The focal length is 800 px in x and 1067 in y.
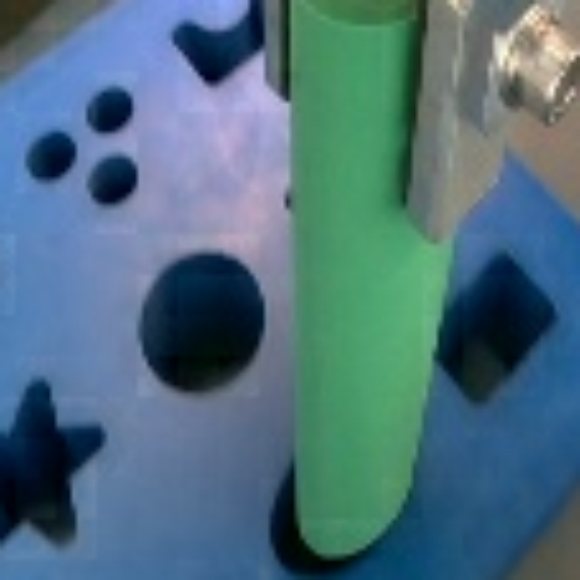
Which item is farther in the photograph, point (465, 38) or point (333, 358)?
point (333, 358)

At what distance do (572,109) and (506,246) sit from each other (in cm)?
11.6

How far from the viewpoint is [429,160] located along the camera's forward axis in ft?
0.402

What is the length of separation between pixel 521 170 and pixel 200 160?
4.76 inches

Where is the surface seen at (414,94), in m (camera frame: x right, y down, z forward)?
(0.020, -0.023, 0.126)

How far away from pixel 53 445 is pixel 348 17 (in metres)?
0.201

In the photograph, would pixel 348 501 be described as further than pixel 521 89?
Yes

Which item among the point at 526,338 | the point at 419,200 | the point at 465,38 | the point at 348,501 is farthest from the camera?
the point at 526,338

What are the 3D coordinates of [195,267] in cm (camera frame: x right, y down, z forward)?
(-3.4, -0.6, 29.2)

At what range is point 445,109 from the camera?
0.115 metres

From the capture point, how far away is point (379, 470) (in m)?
0.208

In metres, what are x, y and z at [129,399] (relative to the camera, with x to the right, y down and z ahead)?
(-0.052, 0.027, 0.266)

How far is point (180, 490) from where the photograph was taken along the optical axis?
0.829ft

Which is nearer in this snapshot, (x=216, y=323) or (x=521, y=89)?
(x=521, y=89)

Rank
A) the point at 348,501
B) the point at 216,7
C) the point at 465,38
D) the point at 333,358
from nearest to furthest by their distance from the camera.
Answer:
the point at 465,38
the point at 333,358
the point at 348,501
the point at 216,7

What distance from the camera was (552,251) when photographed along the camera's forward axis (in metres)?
0.282

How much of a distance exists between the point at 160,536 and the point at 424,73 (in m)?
0.165

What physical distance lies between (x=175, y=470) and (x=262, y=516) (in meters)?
0.030

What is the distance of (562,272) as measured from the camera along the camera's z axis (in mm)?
278

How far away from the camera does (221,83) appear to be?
1.046 feet

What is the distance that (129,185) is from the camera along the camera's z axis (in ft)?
1.032

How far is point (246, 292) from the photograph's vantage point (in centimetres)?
29.4

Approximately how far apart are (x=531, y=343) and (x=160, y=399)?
0.137 m
